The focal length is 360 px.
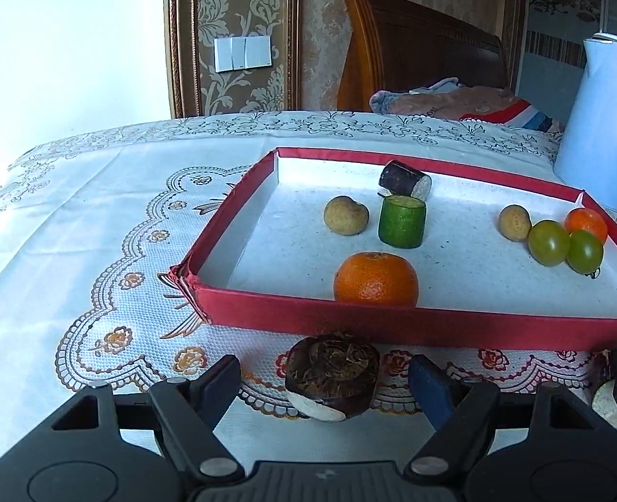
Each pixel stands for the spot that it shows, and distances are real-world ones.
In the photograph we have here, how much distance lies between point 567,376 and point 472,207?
7.18 inches

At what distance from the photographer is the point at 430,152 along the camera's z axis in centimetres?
42.2

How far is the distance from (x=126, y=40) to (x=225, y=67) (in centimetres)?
26.6

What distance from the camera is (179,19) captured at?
2.131 feet

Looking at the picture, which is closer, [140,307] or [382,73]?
[140,307]

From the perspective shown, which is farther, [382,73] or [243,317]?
[382,73]

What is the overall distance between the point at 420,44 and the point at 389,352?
58.30 inches

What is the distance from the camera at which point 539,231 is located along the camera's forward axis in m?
0.223

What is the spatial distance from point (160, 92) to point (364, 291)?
77.8 cm

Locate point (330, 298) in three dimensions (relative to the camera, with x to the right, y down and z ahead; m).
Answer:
(0.013, 0.027, 0.203)

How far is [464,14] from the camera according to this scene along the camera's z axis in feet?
5.313

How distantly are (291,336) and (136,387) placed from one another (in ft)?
0.269

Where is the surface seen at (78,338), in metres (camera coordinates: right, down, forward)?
(-0.133, 0.048, 0.171)

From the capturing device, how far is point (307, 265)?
227 millimetres

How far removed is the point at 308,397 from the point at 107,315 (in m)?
0.134

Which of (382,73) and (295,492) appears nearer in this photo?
(295,492)

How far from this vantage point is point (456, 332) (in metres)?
0.160

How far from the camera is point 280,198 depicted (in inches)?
11.82

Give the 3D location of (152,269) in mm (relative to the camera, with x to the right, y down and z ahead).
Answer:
(-104, 11, 223)

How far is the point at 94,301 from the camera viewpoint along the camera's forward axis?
0.196 m

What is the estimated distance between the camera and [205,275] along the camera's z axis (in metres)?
0.189

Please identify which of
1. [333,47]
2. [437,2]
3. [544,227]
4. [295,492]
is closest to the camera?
[295,492]

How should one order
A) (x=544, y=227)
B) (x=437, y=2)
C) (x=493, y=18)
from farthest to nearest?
(x=493, y=18)
(x=437, y=2)
(x=544, y=227)
